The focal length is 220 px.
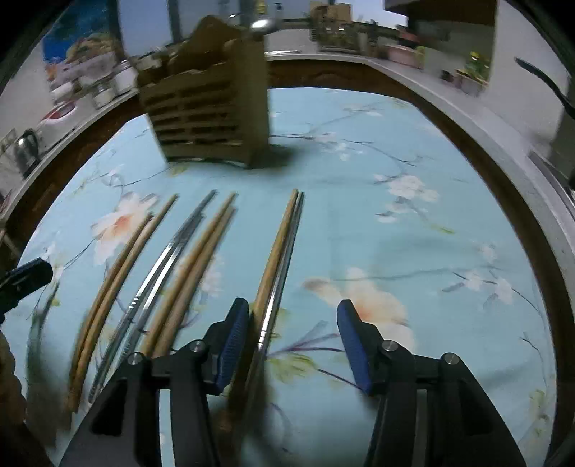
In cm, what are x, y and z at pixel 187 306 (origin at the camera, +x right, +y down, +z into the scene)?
(-7.1, 4.0, 13.4)

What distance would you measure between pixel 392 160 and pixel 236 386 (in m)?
0.263

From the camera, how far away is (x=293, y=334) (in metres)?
0.122

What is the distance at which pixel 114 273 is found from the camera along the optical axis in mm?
150

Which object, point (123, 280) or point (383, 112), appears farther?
point (383, 112)

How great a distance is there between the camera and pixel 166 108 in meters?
0.185

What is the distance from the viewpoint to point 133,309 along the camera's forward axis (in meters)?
0.131

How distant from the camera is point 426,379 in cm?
5.7

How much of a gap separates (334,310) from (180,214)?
15.8 centimetres

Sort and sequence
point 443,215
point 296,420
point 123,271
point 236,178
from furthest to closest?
point 236,178
point 443,215
point 123,271
point 296,420

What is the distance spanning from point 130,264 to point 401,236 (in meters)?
0.229

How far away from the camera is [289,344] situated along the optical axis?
0.390 feet

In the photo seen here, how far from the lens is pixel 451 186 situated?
0.199m

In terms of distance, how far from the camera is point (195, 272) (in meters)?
0.149

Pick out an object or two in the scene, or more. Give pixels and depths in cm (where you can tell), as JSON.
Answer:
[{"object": "kettle", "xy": [25, 149]}, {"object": "wooden pairs", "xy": [119, 273], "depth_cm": 15.0}]

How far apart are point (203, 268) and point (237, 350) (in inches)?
3.16

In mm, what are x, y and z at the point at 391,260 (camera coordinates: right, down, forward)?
(72, 10, 147)

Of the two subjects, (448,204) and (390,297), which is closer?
(390,297)
